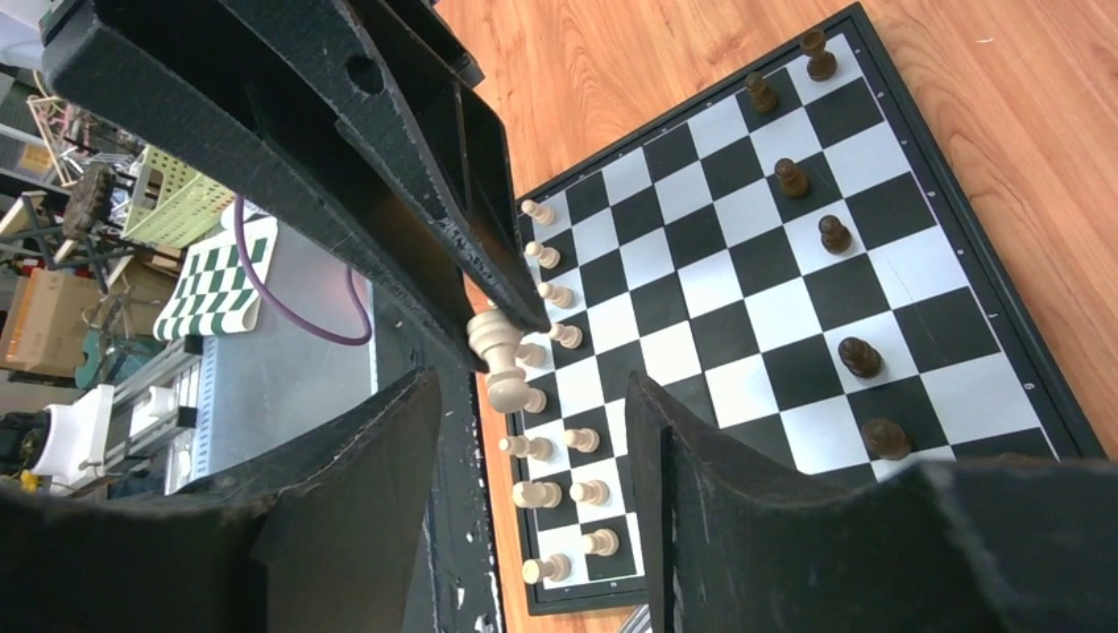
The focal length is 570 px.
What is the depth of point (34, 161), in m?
2.769
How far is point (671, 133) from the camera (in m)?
0.406
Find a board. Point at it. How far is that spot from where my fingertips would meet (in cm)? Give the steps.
Where the fingertips would meet: pixel (530, 382), depth ~ 14.9 cm
Board: pixel (720, 303), depth ~ 35.1 cm
Forward = object depth - fingertip depth = 35.1 - 14.9 = 20.2 cm
Right of the fingertips ~ 10.9 cm
Down from the fingertips ~ -2.4 cm
Straight-line distance = sqrt(forward**2 + right**2 + down**2) = sqrt(20.2**2 + 10.9**2 + (-2.4)**2) = 23.1 cm
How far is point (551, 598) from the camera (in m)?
0.369
